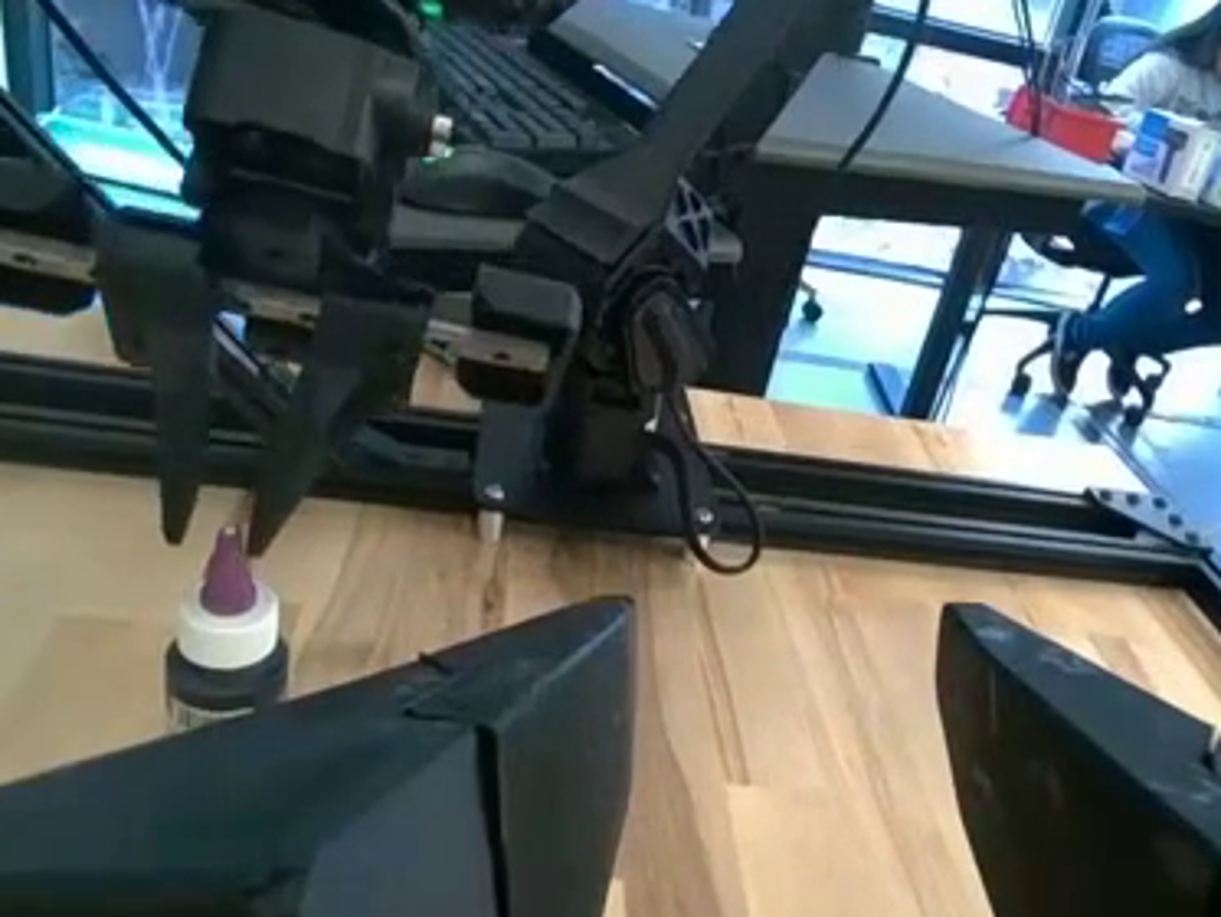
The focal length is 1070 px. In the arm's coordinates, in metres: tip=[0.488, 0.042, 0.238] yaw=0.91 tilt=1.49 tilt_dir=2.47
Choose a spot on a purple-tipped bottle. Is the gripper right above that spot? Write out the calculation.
Purple-tipped bottle: at (224, 646)
Where the gripper would land: below the image
Error right in the image ≈ -0.123 m
Error up in the image ≈ 0.156 m
Image right, in the arm's axes = (cos(yaw), sin(yaw)) = (cos(0.91), sin(0.91)) = (0.614, 0.790)
Image up, in the arm's axes = (-sin(yaw), cos(yaw)) = (-0.790, 0.614)
Move = error right · image right + error up · image up = -0.123 · (0.614, 0.790) + 0.156 · (-0.790, 0.614) = (-0.199, -0.001) m
Target = tip + move = (0.488, 0.042) + (-0.199, -0.001) = (0.289, 0.041) m
Length of the move = √((-0.199)² + (-0.001)²) = 0.199 m
Lined up (within 0.02 m)? 0.199 ≥ 0.02, so no
